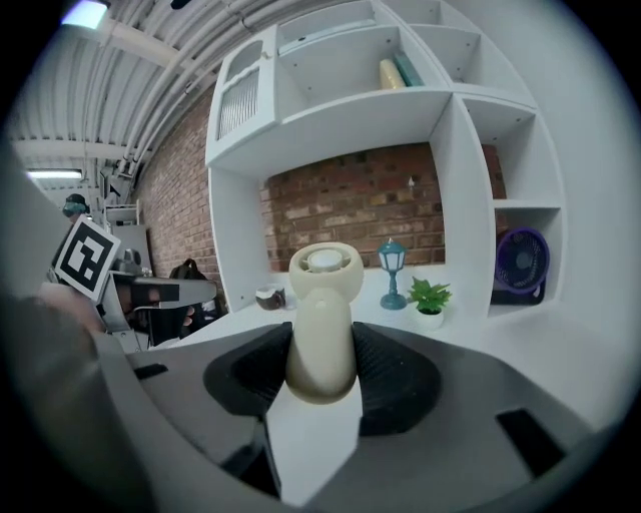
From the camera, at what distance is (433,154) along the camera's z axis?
1.237ft

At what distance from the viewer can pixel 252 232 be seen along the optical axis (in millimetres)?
590

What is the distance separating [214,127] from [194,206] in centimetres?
85.8

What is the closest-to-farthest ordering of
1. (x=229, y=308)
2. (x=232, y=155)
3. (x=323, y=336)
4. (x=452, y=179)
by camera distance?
1. (x=323, y=336)
2. (x=452, y=179)
3. (x=232, y=155)
4. (x=229, y=308)

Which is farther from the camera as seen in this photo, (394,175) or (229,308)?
(394,175)

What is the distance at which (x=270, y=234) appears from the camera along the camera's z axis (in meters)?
0.732

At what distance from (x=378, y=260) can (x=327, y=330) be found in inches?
21.51

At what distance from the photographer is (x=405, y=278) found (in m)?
0.478

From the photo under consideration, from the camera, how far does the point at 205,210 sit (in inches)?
35.45

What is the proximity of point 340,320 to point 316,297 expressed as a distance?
0.072 feet

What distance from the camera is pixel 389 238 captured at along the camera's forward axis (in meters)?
0.561

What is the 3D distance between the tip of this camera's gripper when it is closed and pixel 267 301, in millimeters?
402

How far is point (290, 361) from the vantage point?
0.080m

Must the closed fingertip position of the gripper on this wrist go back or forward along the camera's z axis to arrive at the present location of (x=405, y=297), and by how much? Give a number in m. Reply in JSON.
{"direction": "forward", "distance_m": 0.306}

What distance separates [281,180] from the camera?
0.669m

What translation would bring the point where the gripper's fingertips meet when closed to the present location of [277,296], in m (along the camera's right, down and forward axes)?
(-0.134, 0.091, 0.357)

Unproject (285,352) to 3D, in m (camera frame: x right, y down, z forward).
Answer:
(-0.023, 0.065, 0.085)

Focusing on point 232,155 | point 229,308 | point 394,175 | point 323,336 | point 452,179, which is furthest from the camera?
point 394,175

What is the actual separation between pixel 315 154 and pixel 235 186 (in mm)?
324

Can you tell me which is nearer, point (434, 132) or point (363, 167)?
point (434, 132)

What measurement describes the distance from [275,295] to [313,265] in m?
0.391

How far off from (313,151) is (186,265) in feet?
3.038

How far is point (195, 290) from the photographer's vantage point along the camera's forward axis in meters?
0.148

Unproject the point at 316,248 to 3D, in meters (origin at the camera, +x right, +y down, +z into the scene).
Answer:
(-0.004, -0.002, 0.128)

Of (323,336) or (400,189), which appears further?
(400,189)

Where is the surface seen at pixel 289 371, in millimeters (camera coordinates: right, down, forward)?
(-19, 73, 77)

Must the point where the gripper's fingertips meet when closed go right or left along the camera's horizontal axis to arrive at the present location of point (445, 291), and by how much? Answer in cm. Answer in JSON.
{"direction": "right", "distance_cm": 27.0}
